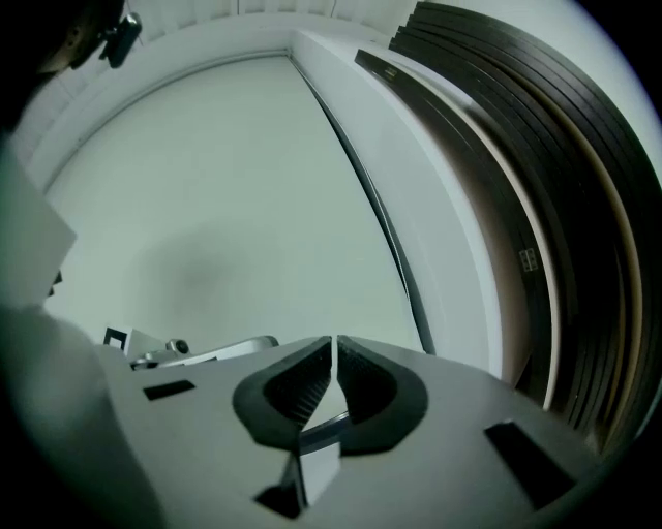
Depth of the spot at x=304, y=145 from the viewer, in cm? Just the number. 51.0
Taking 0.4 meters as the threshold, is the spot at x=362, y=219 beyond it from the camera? yes
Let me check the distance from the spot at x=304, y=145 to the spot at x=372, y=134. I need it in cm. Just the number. 25.7
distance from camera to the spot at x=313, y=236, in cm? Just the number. 48.8
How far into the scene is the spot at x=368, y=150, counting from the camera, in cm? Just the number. 51.3
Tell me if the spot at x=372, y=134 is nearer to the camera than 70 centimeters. yes
